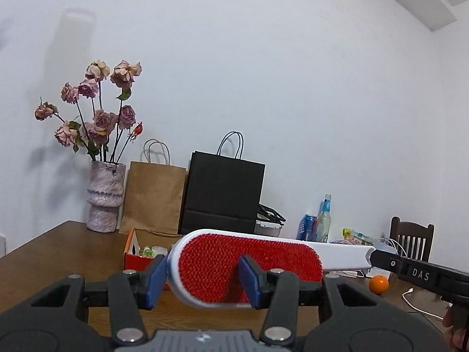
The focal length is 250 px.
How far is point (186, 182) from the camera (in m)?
0.890
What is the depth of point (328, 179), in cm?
101.9
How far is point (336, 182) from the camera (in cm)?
102.6
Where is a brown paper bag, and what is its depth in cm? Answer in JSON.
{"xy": [151, 195], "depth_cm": 87.3}
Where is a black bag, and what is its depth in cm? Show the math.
Pixel: (223, 193)
Edges: (187, 179), (261, 190)
Size in the image = sqrt((261 - 187)^2 + (190 - 179)^2) = 75 px
True size ≈ 25.9 cm
Distance = focal length * true size / size in the image = 250 * 25.9 / 75 = 86.3 cm
